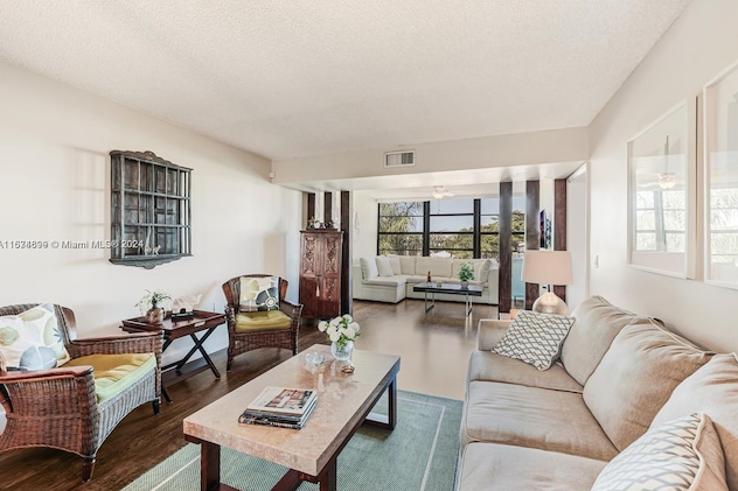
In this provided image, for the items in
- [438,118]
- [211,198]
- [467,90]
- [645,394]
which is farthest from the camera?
[211,198]

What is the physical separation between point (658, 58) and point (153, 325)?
3.98 meters

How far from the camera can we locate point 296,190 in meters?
5.28

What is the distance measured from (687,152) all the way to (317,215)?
15.5 ft

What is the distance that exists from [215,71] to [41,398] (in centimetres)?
220

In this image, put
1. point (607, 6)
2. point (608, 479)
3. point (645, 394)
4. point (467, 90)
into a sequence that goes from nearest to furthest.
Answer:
point (608, 479)
point (645, 394)
point (607, 6)
point (467, 90)

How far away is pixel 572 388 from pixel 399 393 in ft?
4.36

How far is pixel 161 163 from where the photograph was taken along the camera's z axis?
3141 millimetres

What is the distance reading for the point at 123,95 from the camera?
269 centimetres

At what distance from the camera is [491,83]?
2448 mm

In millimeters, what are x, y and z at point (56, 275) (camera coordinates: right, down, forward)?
(-2350, 228, 2470)

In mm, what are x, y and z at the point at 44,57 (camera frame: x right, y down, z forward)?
(-2116, -1229, 2141)

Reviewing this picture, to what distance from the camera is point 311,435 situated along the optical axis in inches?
55.1

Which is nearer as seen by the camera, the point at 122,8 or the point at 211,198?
the point at 122,8

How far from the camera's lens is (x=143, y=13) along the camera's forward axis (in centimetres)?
171

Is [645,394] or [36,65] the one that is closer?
[645,394]

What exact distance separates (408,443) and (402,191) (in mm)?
5930

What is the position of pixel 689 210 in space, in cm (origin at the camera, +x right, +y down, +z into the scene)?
(149, -16, 153)

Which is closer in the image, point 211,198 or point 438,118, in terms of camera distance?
point 438,118

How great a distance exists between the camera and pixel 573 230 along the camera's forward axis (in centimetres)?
400

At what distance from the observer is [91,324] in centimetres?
270

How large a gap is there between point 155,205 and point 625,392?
372 centimetres

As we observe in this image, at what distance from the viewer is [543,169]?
3665 millimetres
